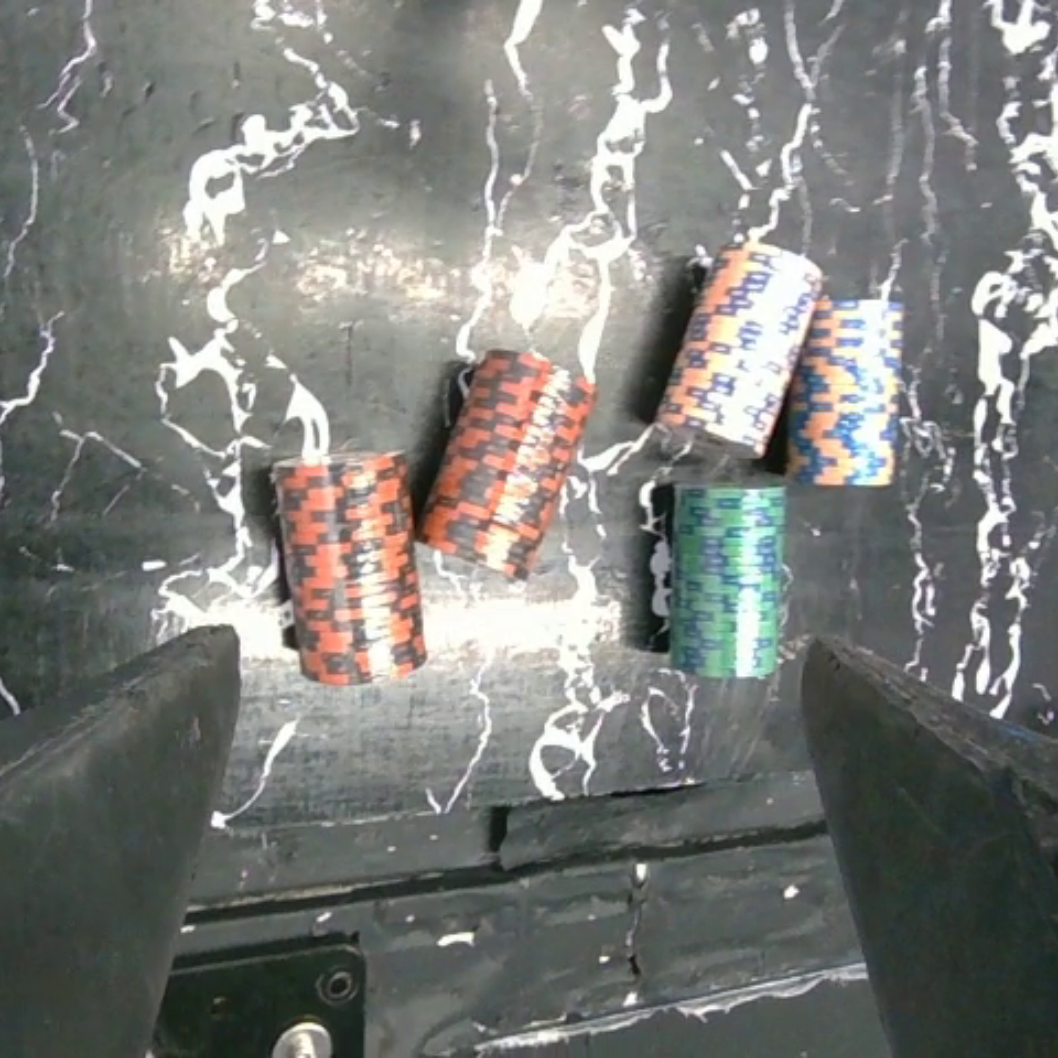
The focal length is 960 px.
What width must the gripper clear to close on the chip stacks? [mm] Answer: 38
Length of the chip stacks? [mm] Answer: 66
